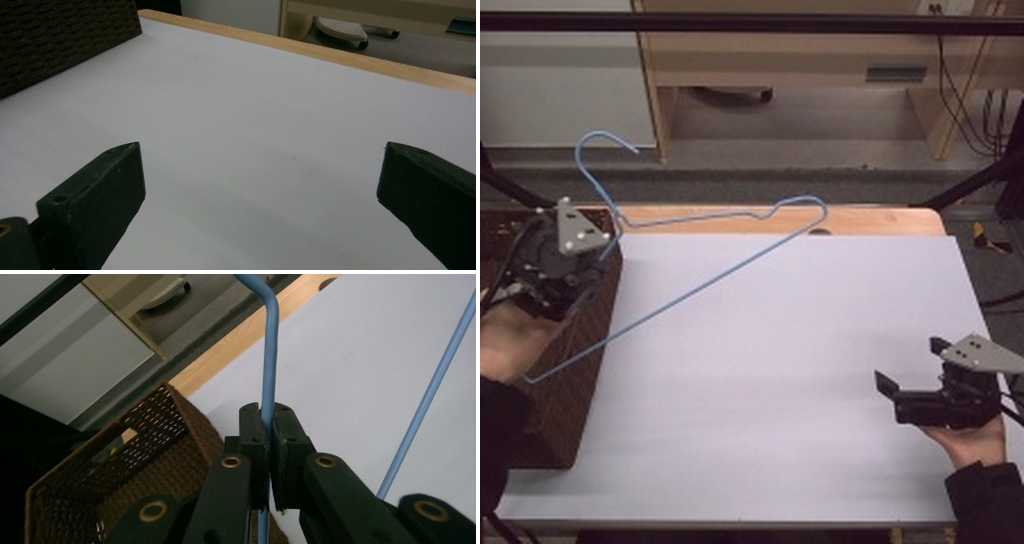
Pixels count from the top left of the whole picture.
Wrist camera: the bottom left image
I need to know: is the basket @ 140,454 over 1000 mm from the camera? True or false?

false

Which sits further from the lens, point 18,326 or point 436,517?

point 18,326

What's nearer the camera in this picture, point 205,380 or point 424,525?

point 424,525

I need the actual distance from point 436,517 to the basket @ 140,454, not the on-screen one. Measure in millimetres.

about 429 mm

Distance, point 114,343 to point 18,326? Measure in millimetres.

about 487 mm

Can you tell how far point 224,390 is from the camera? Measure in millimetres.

about 453 mm

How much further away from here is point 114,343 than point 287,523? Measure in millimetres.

about 1005 mm

